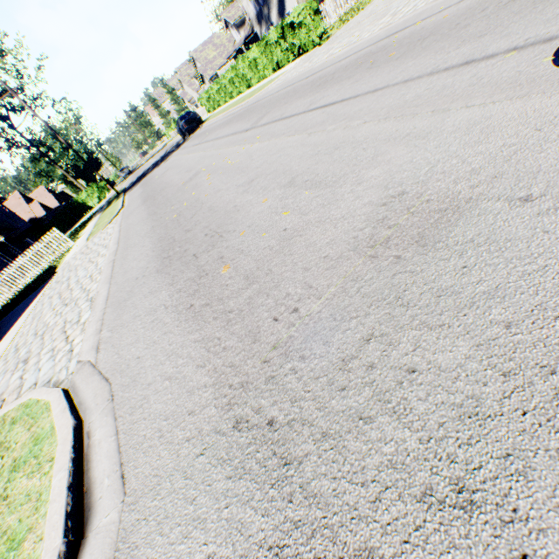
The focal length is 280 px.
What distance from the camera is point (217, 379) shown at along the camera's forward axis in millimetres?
2006

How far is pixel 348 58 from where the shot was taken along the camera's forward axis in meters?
7.35

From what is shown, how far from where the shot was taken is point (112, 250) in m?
7.84

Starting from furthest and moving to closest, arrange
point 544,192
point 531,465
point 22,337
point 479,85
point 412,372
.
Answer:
1. point 22,337
2. point 479,85
3. point 544,192
4. point 412,372
5. point 531,465

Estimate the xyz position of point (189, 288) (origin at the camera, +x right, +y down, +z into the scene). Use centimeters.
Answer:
(-105, 11, 325)

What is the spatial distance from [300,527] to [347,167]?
3.04 metres

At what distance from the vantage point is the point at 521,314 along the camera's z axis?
3.91 ft

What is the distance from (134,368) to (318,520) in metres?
2.27

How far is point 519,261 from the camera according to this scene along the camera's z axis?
4.43 ft

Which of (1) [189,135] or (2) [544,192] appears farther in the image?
(1) [189,135]

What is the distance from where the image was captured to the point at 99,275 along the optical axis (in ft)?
21.4

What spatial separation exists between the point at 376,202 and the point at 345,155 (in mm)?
1253

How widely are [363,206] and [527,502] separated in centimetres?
203

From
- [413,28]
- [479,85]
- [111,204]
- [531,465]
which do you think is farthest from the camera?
[111,204]

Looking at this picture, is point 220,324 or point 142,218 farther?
point 142,218

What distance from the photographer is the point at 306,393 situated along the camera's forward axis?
4.97 ft

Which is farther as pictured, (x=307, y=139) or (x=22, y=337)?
(x=22, y=337)

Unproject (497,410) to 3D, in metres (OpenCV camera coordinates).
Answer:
(0.80, 0.48, 1.03)

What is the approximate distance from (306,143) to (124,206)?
14201mm

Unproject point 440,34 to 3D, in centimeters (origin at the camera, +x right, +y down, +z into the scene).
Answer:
(251, -381, 435)

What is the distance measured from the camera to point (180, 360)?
2418 mm

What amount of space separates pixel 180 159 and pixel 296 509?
16.8 metres

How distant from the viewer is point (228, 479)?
143 cm
